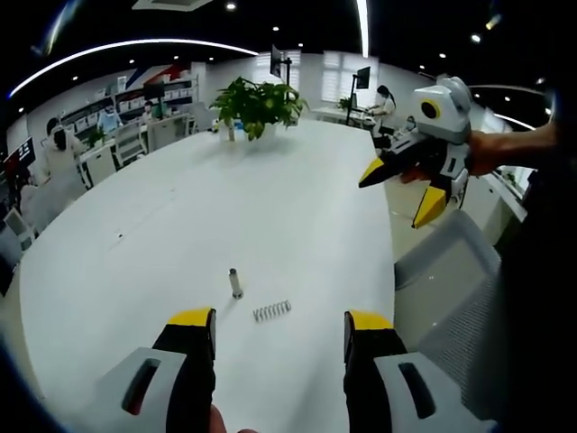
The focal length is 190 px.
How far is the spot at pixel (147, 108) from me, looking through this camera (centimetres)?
332 cm
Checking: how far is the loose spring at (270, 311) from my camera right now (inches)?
10 in
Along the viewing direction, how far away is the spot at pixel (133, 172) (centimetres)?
65 cm
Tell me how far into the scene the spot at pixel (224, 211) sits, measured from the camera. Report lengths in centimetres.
43 cm
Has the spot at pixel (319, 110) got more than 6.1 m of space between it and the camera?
no
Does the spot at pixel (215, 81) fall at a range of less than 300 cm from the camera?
no
